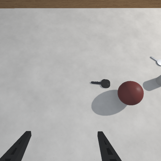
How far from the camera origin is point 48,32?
450 mm

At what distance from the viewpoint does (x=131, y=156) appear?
318mm

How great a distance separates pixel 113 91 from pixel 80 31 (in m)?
0.24

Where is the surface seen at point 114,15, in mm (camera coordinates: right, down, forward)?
(136, -256, 519)

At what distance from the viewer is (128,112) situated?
36.2 cm

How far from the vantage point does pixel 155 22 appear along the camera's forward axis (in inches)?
20.72

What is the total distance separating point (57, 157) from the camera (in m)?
0.30

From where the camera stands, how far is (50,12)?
49.1 cm

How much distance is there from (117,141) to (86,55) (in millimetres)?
267

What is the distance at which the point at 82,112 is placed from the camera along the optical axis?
1.144ft

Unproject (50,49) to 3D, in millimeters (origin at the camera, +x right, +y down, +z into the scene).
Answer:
(-98, -101, 422)

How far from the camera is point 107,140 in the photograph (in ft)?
0.35

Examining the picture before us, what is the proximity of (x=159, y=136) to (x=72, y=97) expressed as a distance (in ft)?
0.83

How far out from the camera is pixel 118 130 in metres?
0.34

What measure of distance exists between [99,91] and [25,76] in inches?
8.60

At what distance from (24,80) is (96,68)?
21.9 cm

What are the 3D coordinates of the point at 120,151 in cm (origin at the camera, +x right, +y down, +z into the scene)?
(9.7, 17.3, 32.0)
